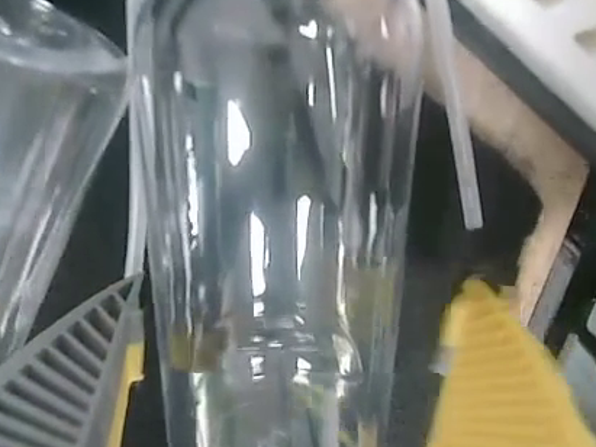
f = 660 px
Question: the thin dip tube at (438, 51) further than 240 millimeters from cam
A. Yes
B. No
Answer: B. No

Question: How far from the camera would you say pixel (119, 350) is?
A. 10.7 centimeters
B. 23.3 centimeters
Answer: A. 10.7 centimeters

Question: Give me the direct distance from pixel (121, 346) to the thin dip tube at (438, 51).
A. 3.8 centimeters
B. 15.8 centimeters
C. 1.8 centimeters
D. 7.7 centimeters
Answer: D. 7.7 centimeters

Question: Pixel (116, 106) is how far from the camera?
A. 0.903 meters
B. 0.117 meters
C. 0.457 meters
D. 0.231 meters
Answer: B. 0.117 meters

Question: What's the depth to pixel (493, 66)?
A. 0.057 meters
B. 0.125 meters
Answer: B. 0.125 meters

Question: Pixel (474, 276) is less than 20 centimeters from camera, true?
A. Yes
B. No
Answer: A. Yes

